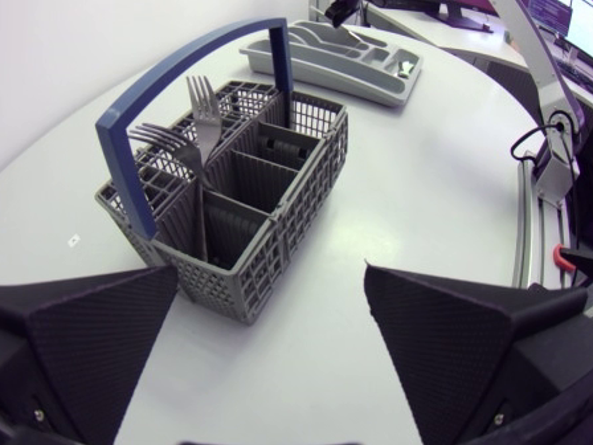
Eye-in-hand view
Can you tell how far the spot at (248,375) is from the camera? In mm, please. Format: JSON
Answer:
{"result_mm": 245}
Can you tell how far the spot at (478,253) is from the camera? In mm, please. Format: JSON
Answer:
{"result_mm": 323}
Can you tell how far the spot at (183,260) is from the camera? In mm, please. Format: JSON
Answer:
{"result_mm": 189}
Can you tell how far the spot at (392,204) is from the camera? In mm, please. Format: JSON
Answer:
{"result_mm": 370}
